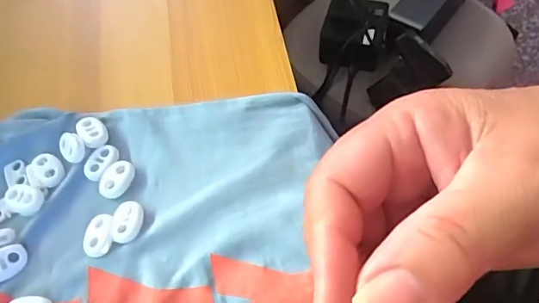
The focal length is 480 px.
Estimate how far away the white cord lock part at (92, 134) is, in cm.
27.7
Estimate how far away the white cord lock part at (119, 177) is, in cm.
26.3
